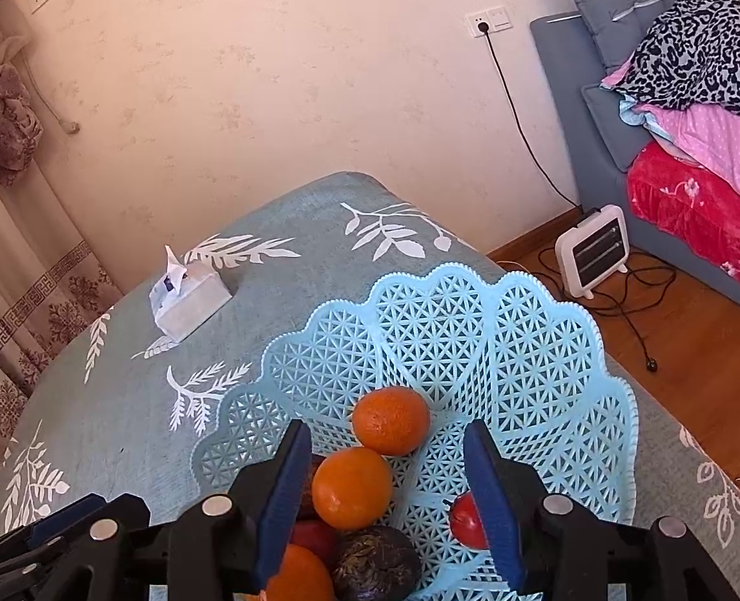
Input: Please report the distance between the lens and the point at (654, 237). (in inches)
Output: 43.2 in, roughly.
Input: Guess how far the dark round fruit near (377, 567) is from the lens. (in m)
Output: Roughly 0.133 m.
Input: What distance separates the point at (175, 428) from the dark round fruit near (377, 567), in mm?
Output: Around 251 mm, point to point.
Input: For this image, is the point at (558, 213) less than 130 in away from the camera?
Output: yes
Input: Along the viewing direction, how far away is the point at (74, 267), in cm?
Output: I'd estimate 101.2 cm.
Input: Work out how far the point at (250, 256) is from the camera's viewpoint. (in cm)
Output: 53.4 cm, roughly.
